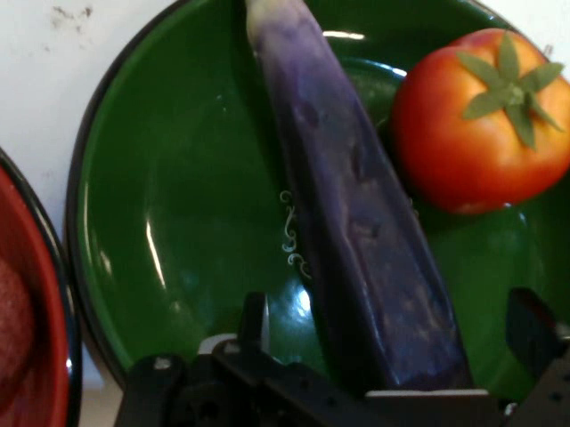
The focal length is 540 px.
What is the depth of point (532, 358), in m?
0.155
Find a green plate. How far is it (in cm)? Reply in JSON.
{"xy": [179, 223], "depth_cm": 22.5}
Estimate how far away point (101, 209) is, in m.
0.199
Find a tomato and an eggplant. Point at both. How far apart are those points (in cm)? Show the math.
Tomato: pixel (481, 124), depth ≈ 19.9 cm
Eggplant: pixel (356, 205), depth ≈ 20.4 cm
Gap in the image plane ≈ 5.3 cm
Depth gap = 20.4 - 19.9 = 0.5 cm
Distance = √(gap in the image plane² + depth gap²) = √(5.3² + 0.5²) = 5.3 cm
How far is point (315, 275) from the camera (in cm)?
21.9
